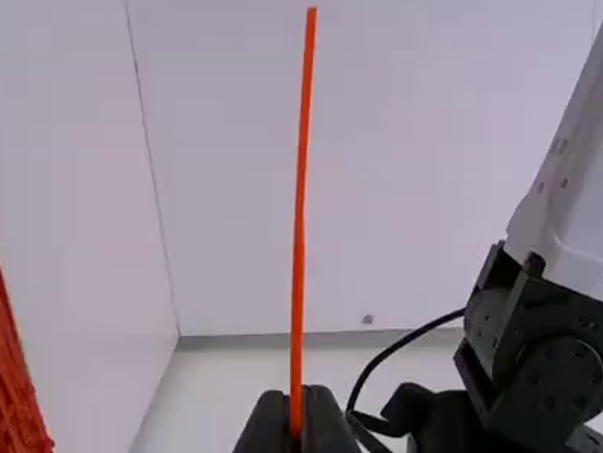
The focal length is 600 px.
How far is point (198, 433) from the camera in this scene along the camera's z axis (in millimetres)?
791

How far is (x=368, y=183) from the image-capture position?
32.99 inches

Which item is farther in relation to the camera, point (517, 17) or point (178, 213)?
point (178, 213)

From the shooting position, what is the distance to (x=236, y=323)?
939 millimetres

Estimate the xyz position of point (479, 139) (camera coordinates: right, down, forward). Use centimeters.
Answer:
(24.2, -11.9, 80.8)

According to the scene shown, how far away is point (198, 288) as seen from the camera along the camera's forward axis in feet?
2.996

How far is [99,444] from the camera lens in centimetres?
64.3

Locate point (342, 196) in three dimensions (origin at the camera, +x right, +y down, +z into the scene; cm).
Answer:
(5.8, -4.2, 84.7)

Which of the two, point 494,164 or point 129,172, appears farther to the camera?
point 494,164

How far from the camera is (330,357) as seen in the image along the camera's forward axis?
0.931m

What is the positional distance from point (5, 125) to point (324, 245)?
1.646 feet

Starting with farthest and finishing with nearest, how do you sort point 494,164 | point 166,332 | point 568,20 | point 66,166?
point 166,332 > point 494,164 > point 568,20 > point 66,166

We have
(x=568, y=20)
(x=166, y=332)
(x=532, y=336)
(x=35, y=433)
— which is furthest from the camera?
(x=166, y=332)

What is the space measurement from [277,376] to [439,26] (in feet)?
1.779

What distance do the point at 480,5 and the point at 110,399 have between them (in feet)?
2.132

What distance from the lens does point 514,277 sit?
0.972 feet

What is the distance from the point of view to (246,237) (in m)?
0.876

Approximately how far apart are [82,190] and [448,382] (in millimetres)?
566

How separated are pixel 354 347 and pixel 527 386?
2.272 feet

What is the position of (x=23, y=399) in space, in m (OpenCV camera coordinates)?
(-0.219, 0.136, 0.470)

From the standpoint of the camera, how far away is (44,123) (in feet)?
1.753

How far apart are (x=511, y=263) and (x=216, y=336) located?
0.707m
